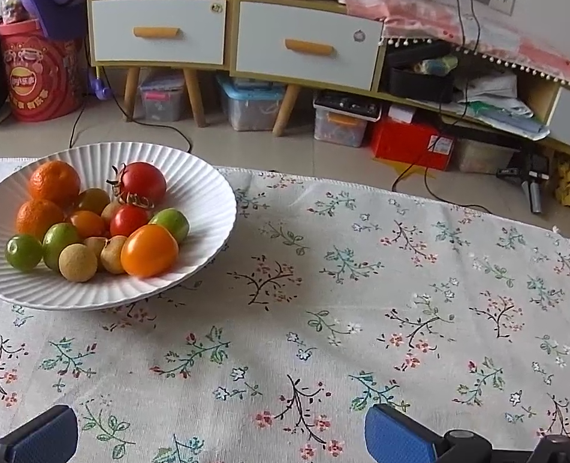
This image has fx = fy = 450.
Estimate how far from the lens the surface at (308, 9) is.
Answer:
39.3 inches
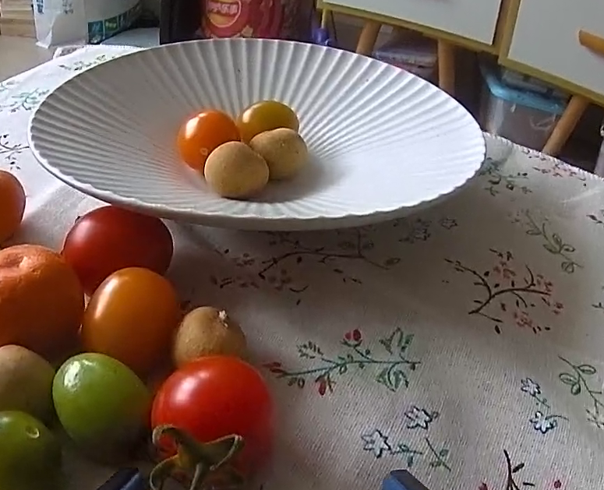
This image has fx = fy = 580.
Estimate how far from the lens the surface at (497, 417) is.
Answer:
7.0 inches
